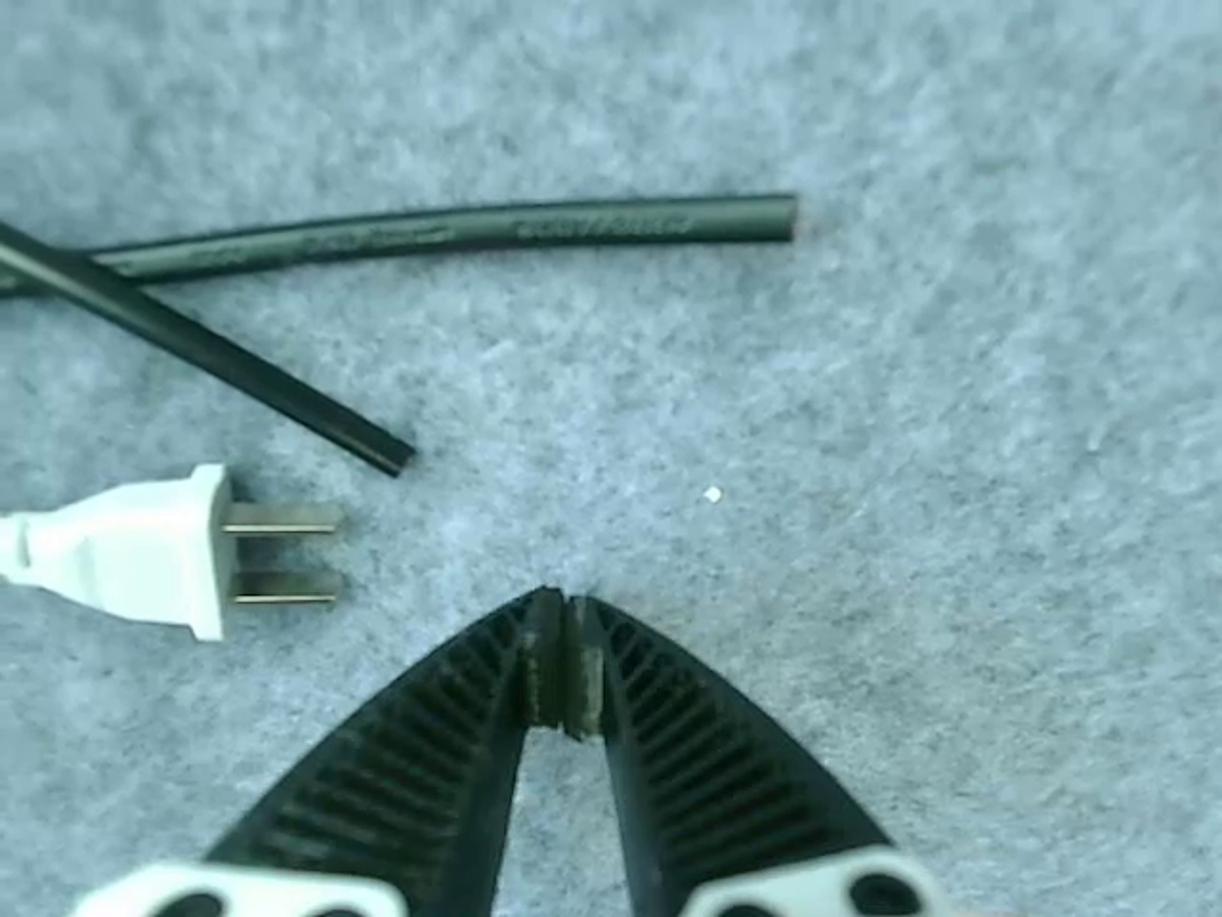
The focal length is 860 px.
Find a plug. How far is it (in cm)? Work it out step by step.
Position in the image: (144, 551)
Opposite edges: (170, 480), (170, 623)
Span in pixels = 623 - 480 = 143 px
Real span: about 2.0 cm
Distance from the camera = focal length * real span / span in pixels = 860 * 2.0 / 143 = 12.0 cm
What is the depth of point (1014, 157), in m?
0.099
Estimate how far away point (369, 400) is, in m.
0.116
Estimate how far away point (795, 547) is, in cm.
12.5
